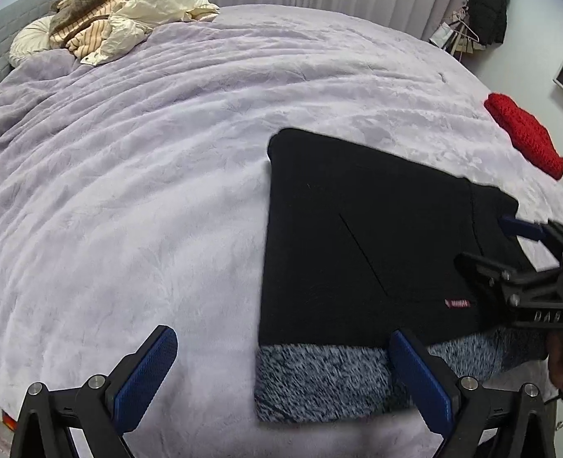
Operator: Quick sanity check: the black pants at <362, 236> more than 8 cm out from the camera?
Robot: yes
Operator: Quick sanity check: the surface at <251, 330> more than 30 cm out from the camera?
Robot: no
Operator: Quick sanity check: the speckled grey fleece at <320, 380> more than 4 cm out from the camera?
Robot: yes
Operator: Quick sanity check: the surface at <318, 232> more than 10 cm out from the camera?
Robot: yes
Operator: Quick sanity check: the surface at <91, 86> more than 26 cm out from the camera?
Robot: yes
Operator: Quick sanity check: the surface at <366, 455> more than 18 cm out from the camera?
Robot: no
